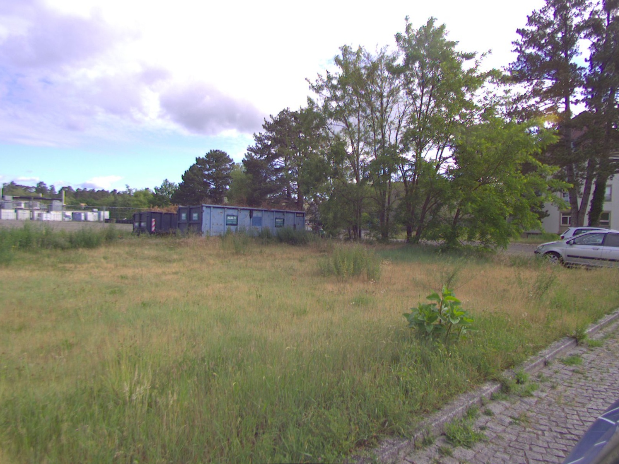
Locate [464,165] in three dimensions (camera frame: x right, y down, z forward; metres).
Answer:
(6.29, -2.59, 15.66)

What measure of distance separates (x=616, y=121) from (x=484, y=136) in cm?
2223

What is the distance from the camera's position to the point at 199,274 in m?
9.15

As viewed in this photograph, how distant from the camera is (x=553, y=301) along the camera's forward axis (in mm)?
7135

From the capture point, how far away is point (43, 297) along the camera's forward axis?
5761 millimetres

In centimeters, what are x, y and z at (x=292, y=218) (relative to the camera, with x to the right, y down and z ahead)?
(-94, -71, 2117)

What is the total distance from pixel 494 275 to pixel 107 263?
1088 centimetres

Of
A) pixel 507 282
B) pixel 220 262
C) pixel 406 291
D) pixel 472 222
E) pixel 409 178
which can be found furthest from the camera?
pixel 409 178

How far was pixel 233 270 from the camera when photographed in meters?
9.81

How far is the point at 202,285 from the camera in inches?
316

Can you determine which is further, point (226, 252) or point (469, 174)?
point (469, 174)

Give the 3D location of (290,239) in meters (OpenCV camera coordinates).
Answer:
(-0.91, 0.33, 18.11)

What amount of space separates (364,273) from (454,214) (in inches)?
398

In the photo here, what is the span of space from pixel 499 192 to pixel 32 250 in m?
16.8

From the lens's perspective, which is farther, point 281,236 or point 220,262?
point 281,236

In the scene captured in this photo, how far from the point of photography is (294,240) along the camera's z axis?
18143 millimetres

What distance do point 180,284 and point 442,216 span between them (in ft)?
39.7

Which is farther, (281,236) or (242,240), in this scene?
(281,236)

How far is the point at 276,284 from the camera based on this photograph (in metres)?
8.54

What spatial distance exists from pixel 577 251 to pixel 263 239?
12.1 metres

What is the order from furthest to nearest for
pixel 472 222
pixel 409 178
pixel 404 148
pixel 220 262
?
pixel 409 178 → pixel 404 148 → pixel 472 222 → pixel 220 262

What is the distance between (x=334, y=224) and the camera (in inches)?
836

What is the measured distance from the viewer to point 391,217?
18.9m
